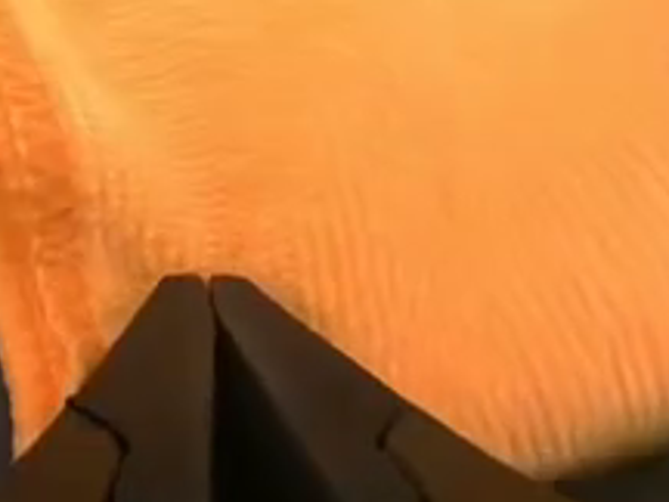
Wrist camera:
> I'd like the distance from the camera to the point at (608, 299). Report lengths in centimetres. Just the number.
12.2
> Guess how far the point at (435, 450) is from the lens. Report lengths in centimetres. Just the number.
7.2
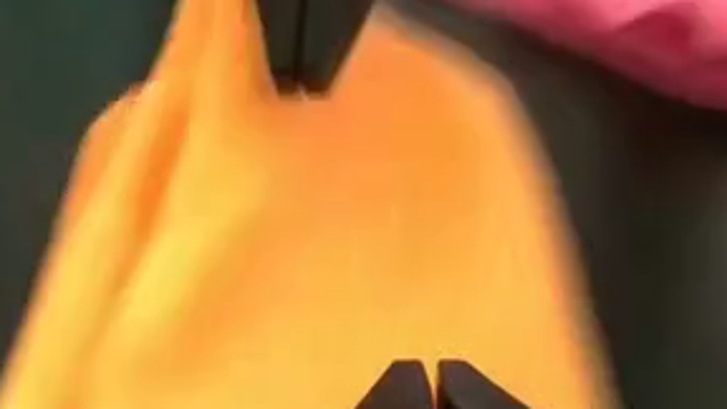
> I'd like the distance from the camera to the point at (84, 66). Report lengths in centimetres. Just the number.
23.9
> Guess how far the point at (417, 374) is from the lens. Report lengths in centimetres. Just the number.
10.0
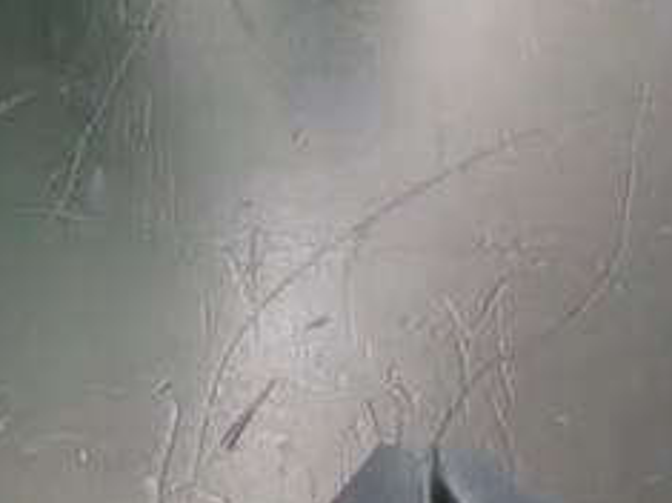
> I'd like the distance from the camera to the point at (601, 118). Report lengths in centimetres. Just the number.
17.2
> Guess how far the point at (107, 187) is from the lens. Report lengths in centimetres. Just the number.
16.1
